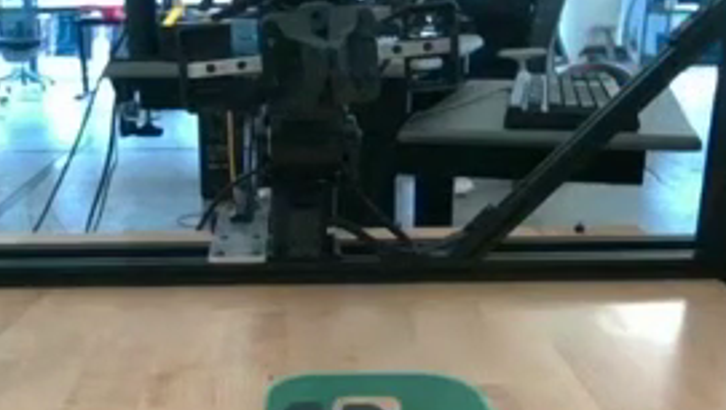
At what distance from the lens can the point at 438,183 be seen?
116.0cm

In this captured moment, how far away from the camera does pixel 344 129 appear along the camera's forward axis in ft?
2.388

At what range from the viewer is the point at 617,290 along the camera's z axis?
28.73 inches

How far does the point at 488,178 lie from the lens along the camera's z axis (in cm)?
110.6

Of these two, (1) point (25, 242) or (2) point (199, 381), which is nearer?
(2) point (199, 381)

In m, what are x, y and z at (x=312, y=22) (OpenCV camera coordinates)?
(-0.034, -0.114, 0.562)

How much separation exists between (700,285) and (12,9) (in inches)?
176.34

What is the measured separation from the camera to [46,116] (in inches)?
201.64

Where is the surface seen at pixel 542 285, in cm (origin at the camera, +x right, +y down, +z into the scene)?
(14.7, 6.8, 74.1)

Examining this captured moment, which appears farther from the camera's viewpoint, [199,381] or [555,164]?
[555,164]

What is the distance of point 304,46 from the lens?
53.7 cm

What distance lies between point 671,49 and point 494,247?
0.208m

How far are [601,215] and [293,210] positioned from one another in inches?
16.05

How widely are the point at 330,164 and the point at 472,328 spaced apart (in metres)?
0.187

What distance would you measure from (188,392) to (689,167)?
781 mm

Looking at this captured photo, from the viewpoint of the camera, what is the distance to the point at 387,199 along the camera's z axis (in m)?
1.134

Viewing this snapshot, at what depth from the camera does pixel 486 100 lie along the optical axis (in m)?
1.267

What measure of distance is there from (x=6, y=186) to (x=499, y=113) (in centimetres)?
346.9

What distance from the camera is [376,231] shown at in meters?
0.852

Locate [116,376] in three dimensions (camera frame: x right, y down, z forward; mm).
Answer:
(-162, 112, 549)
